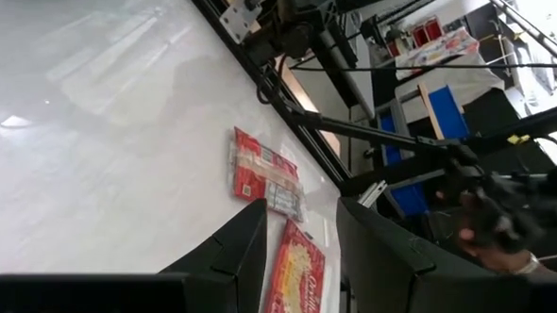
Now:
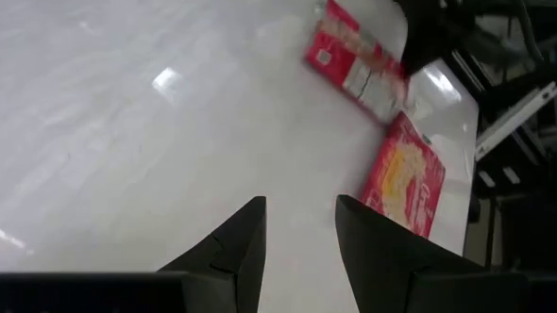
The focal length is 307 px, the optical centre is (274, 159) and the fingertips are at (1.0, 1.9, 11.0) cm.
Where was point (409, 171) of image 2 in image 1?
[299, 268]
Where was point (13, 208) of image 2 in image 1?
out of view
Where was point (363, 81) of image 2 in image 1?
[273, 195]
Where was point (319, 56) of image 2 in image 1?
[244, 190]
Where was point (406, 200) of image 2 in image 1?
[300, 294]
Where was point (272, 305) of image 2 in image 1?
out of view
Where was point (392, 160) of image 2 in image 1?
[286, 264]
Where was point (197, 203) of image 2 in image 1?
out of view
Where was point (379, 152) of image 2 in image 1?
[279, 258]
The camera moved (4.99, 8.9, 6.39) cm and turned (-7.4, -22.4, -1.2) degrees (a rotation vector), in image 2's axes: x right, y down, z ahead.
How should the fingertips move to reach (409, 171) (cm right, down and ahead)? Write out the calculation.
Same point in image 1: (299, 268)
Lens distortion: small
Without the rotation = (299, 268) rotated by (7.4, 22.4, 1.2) degrees = (425, 236)
Parallax in y = 236 - 171 = 65 px
Pixels from centre = 236 - 159 = 77 px
Depth = (focal length * move down - pixels from centre * move ahead) / parallax = (307 * 8.9 - 77 * 6.39) / 65 = (2732.3 - 492.03) / 65 = 2240.27 / 65 = 34.5 cm
Right of the camera = (x - centre x) * depth / focal length = (409 - 274) * 34.5 / 307 = 15.2 cm
Down from the camera = (y - centre y) * depth / focal length = (171 - 159) * 34.5 / 307 = 1.3 cm
Offset = (right, down, depth) - fingertips = (15.2, 1.3, 34.5) - (1.0, 1.9, 11.0) = (14.2, -0.6, 23.5) cm
Between the fingers? no
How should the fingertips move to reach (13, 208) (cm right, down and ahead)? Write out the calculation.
Same point in image 1: out of view, so can't triangulate
Estimated depth ~ 16.0 cm
Right of the camera ~ -13.8 cm
Down from the camera ~ 2.6 cm
Offset = (right, down, depth) - fingertips = (-13.8, 2.6, 16.0) - (1.0, 1.9, 11.0) = (-14.8, 0.7, 5.0) cm
Between the fingers? no
